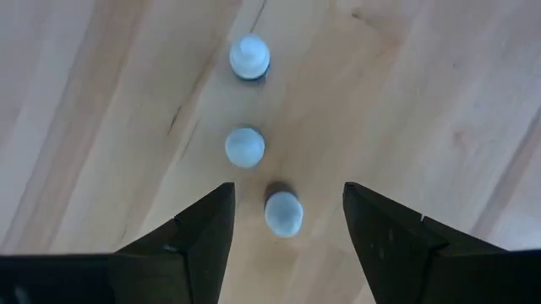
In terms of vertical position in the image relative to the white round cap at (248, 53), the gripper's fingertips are further down.
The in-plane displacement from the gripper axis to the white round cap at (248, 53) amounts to 1.9 centimetres left and 5.4 centimetres up.
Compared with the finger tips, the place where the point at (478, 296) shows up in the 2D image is lower.
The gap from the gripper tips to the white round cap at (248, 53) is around 6.1 centimetres.
